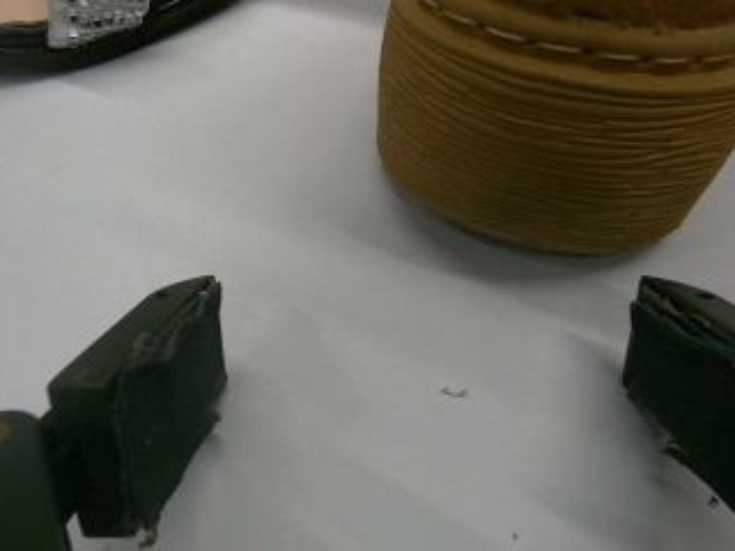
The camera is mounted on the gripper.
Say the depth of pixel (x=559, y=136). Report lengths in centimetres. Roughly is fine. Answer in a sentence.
The depth of pixel (x=559, y=136) is 9 cm.
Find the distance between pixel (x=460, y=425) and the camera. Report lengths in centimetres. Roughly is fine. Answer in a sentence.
From where the picture was taken, pixel (x=460, y=425) is about 10 cm away.
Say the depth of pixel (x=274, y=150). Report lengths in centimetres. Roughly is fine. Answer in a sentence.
The z-distance from the camera to pixel (x=274, y=150) is 15 cm.
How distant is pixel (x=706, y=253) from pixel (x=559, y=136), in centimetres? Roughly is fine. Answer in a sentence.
A straight line from pixel (x=559, y=136) to pixel (x=706, y=253) would be 6 cm long.
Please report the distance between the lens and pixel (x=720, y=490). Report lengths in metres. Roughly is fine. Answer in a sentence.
In camera coordinates, pixel (x=720, y=490) has a depth of 0.07 m.
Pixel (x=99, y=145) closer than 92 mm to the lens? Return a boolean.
false
